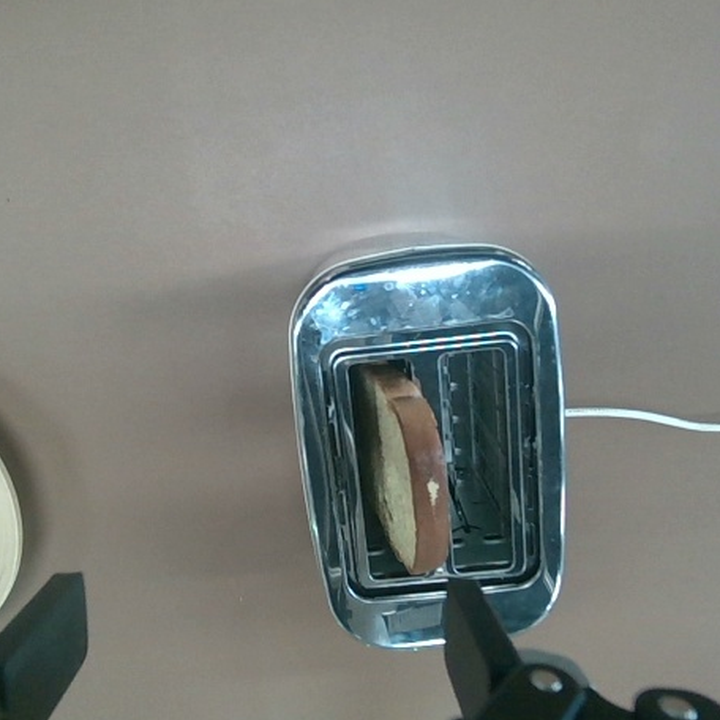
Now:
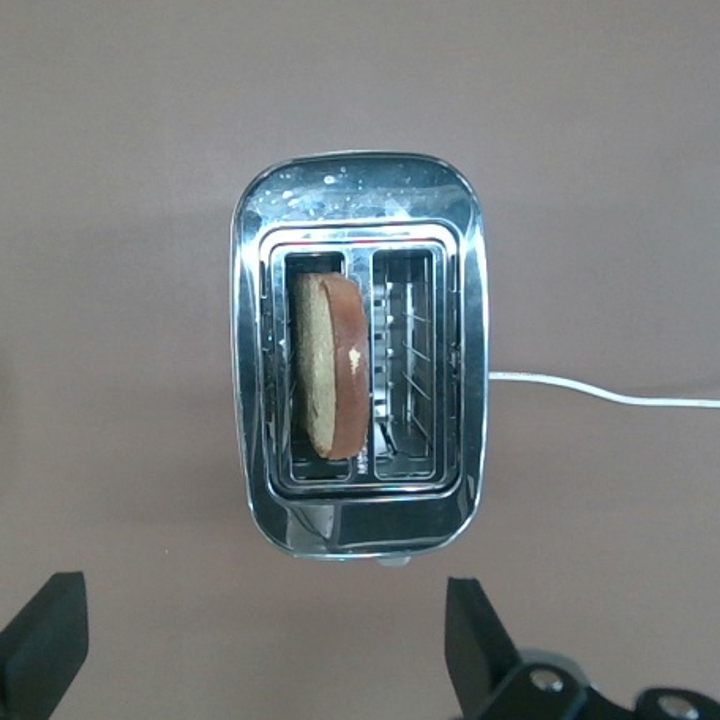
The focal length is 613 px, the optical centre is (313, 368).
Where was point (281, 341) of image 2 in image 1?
[350, 445]
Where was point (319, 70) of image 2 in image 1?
[356, 111]
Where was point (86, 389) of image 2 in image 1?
[147, 454]
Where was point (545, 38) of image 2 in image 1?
[602, 51]
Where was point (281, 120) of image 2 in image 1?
[320, 169]
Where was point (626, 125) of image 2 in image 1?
[695, 138]
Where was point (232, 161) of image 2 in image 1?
[273, 217]
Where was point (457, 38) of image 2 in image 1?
[504, 62]
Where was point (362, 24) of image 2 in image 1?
[399, 57]
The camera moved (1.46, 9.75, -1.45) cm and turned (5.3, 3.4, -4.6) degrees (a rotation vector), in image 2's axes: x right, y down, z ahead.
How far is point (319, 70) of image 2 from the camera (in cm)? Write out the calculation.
Match in image 1: (356, 111)
Lens distortion: small
Corrected for the turn = (356, 111) rotated by (-5.3, -3.4, 4.6) degrees = (336, 179)
Parallax in y = 179 − 70 = 109 px
Pixels from centre = 179 − 368 = -189 px
Depth = (focal length × move down − pixels from centre × move ahead) ÷ parallax = (613 × 9.75 − (-189) × (-1.45)) ÷ 109 = (5976.75 − 274.05) ÷ 109 = 5702.7 ÷ 109 = 52.3 cm
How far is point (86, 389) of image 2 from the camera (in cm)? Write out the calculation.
Match in image 1: (147, 454)
Lens distortion: small
Corrected for the turn = (147, 454) rotated by (-5.3, -3.4, 4.6) degrees = (95, 499)
Parallax in y = 499 − 389 = 110 px
Pixels from centre = 499 − 368 = 131 px
Depth = (focal length × move down − pixels from centre × move ahead) ÷ parallax = (613 × 9.75 − 131 × (-1.45)) ÷ 110 = (5976.75 − (-189.95)) ÷ 110 = 6166.7 ÷ 110 = 56.1 cm
